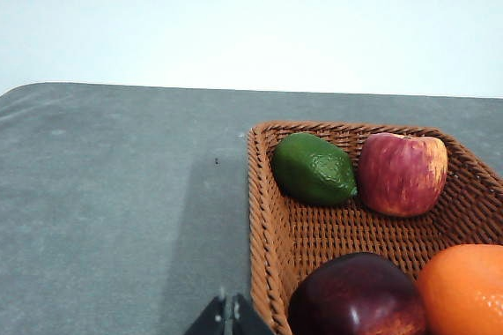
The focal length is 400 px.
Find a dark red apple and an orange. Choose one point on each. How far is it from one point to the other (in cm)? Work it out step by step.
Dark red apple: at (358, 308), depth: about 19.4 cm
Orange: at (466, 304), depth: about 20.4 cm
Gap across the image: about 5.8 cm
Depth gap = 20.4 - 19.4 = 1.0 cm
Straight-line distance = sqrt(gap across the image^2 + depth gap^2) = sqrt(5.8^2 + 1.0^2) = 5.9 cm
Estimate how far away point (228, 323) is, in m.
0.107
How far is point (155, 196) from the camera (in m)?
0.402
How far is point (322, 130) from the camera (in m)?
0.403
